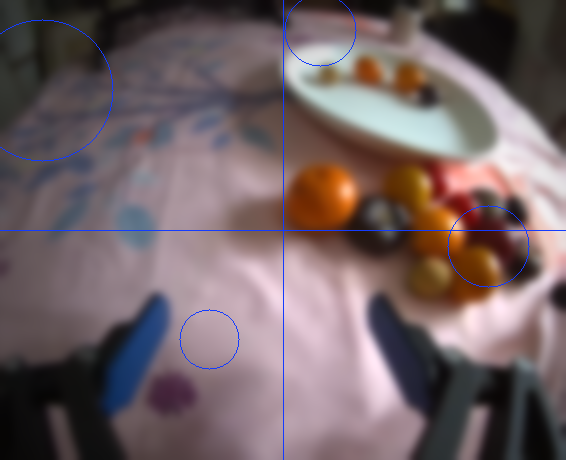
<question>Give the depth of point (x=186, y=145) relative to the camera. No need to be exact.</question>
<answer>9 inches.</answer>
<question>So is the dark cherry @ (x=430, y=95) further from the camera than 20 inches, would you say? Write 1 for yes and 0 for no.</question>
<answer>0</answer>
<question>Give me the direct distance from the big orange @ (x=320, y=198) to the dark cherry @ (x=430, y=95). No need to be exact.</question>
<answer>9 inches.</answer>
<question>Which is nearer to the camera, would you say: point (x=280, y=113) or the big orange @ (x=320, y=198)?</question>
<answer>The big orange @ (x=320, y=198).</answer>
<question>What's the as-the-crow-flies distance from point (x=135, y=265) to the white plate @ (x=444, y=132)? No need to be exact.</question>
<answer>12 inches.</answer>
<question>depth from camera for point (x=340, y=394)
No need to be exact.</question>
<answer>5 inches.</answer>
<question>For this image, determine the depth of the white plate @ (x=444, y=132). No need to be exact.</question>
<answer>10 inches.</answer>
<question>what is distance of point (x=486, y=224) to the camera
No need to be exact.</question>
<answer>7 inches.</answer>
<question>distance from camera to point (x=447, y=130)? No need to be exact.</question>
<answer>11 inches.</answer>
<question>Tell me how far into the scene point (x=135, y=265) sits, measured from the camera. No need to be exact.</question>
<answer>6 inches.</answer>
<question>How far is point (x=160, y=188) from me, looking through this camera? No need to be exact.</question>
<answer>8 inches.</answer>
